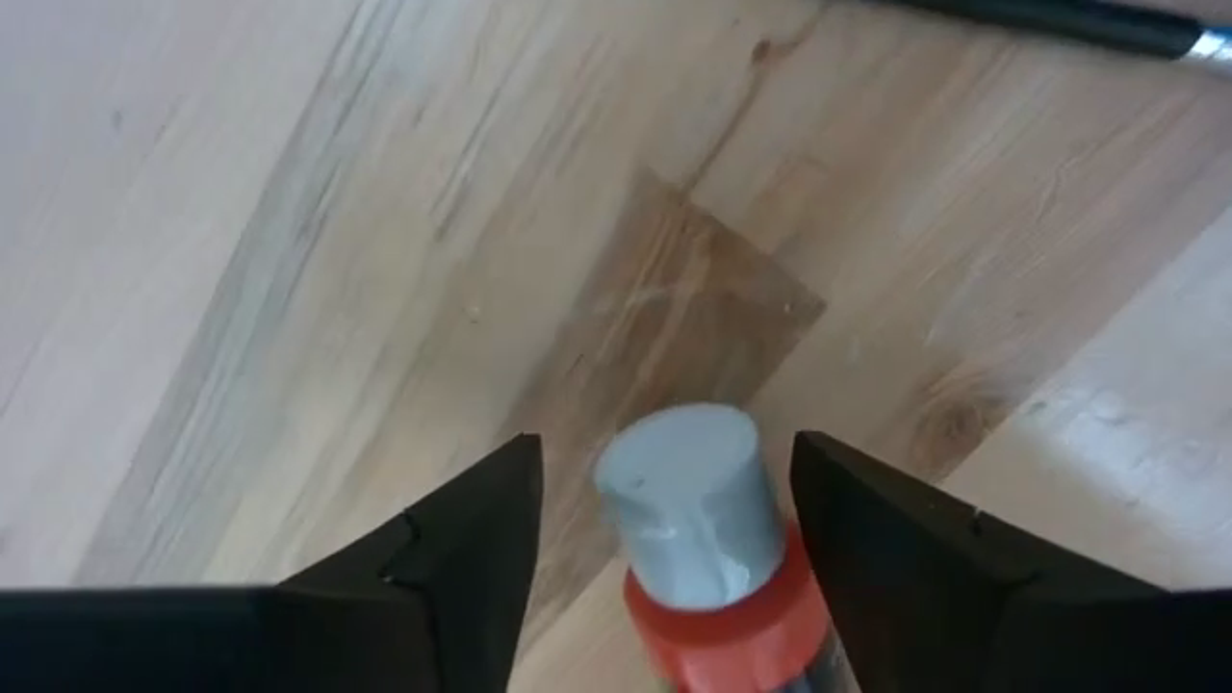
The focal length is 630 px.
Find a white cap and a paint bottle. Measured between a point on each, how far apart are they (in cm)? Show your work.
White cap: at (682, 482), depth ≈ 9.4 cm
Paint bottle: at (724, 603), depth ≈ 9.6 cm
Difference across the image ≈ 2.0 cm
Depth difference = 9.6 - 9.4 = 0.2 cm
Total distance = √(difference across the image² + depth difference²) = √(2.0² + 0.2²) = 2.0 cm
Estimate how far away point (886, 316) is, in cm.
10.7
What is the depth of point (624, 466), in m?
0.098
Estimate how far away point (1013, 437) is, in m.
0.117
